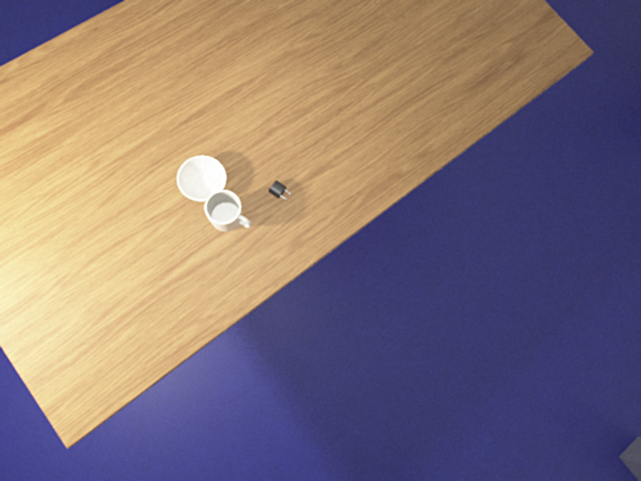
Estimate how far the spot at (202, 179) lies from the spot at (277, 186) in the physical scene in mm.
196
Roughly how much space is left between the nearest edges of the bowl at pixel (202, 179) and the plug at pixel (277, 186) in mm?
110
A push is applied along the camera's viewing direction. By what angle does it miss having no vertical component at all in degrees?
76
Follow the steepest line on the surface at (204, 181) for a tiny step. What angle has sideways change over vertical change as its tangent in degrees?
90
